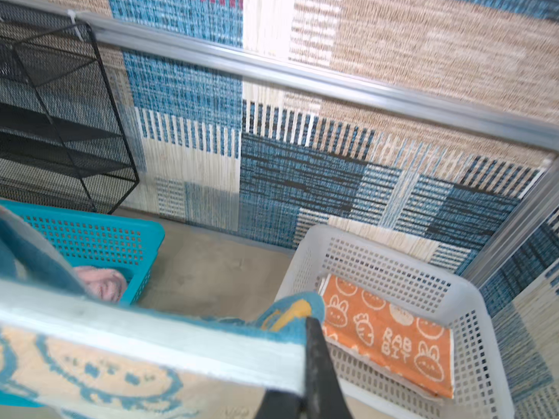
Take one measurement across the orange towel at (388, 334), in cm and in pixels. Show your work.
Actual span ≈ 12.1 cm
Opposite edges: (374, 365), (401, 308)
Span in the image = sqrt((401 - 374)^2 + (365 - 308)^2) = 63 px
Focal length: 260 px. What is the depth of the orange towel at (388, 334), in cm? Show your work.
Distance from the camera = focal length * actual span / span in the image = 260 * 12.1 / 63 = 49.9 cm
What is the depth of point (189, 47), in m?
0.399
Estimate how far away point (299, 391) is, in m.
0.065
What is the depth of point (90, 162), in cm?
56.3
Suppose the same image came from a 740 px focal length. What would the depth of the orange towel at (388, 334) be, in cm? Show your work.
Distance from the camera = focal length * actual span / span in the image = 740 * 12.1 / 63 = 142.1 cm
